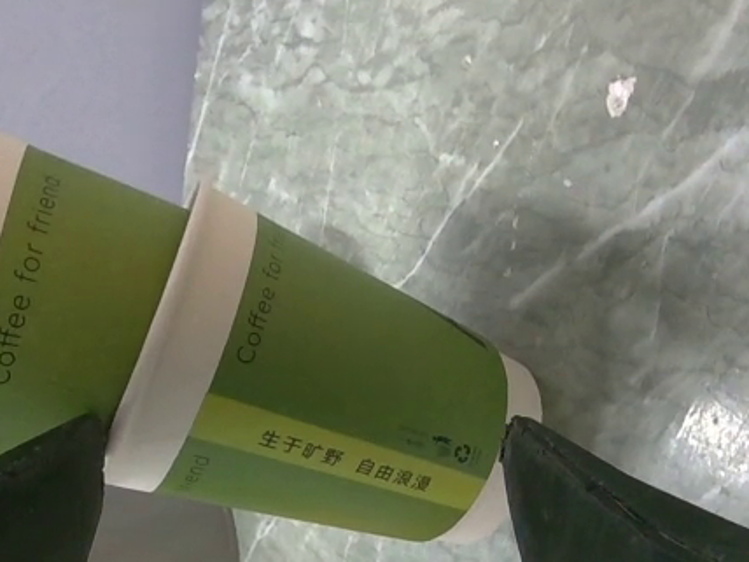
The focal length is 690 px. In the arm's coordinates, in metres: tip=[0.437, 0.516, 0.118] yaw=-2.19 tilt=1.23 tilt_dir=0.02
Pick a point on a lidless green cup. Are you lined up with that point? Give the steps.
Lidless green cup: at (301, 389)
Where the gripper would land if lowered straight down: (357, 422)
Error right in the image ~ -0.002 m
Error up in the image ~ 0.007 m
Image right, in the arm's axes = (cos(yaw), sin(yaw)) = (cos(-2.19), sin(-2.19)) = (-0.580, -0.814)
Image up, in the arm's axes = (-sin(yaw), cos(yaw)) = (0.814, -0.580)
Move = error right * image right + error up * image up = -0.002 * (-0.580, -0.814) + 0.007 * (0.814, -0.580) = (0.007, -0.002) m
New position = tip + move = (0.437, 0.516) + (0.007, -0.002) = (0.444, 0.514) m
Distance to move = sqrt(0.007**2 + (-0.002)**2) = 0.007 m
Lined up (within 0.02 m)? 0.007 < 0.02, so yes
